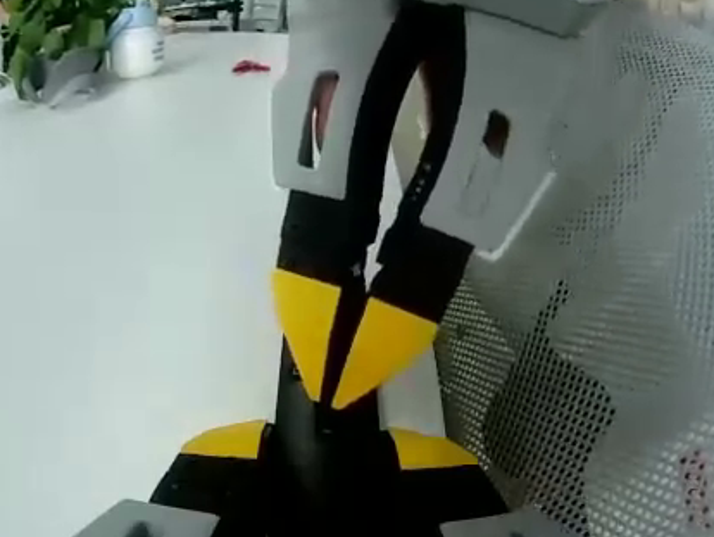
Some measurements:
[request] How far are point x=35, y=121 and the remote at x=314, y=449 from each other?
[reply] Approximately 55.3 centimeters.
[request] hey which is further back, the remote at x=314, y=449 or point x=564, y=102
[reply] The remote at x=314, y=449.
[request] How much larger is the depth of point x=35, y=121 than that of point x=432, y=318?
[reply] Approximately 23.2 centimeters.
